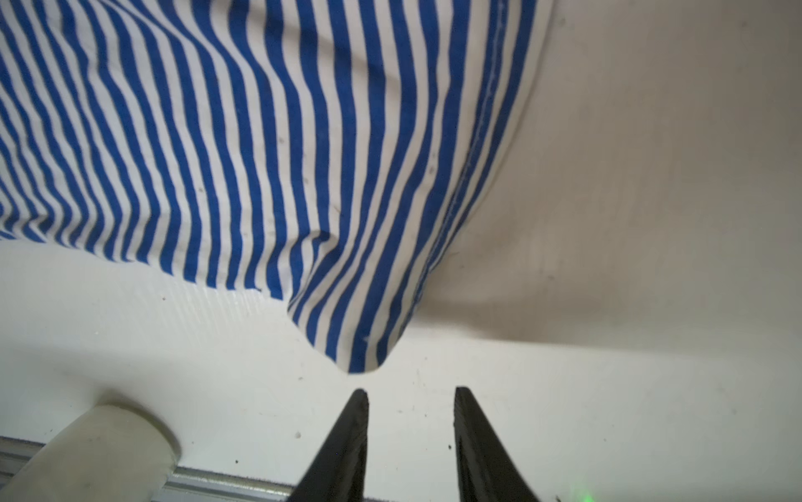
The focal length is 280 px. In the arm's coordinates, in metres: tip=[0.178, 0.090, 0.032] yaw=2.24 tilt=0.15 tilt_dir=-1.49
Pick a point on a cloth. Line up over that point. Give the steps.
Cloth: at (271, 147)
Spot straight below the gripper: (414, 345)
Error right in the picture ≈ -0.049 m
Error up in the picture ≈ 0.077 m
Picture right, in the arm's axes = (cos(yaw), sin(yaw)) = (cos(2.24), sin(2.24)) = (-0.620, 0.784)
Picture up, in the arm's axes = (-sin(yaw), cos(yaw)) = (-0.784, -0.620)
Move = error right × picture right + error up × picture up = -0.049 × (-0.620, 0.784) + 0.077 × (-0.784, -0.620) = (-0.030, -0.086) m
Target = tip + move = (0.178, 0.090) + (-0.030, -0.086) = (0.148, 0.004) m
Distance to move = √((-0.030)² + (-0.086)²) = 0.091 m
Lined up before the move (within 0.02 m)? 0.091 ≥ 0.02, so no
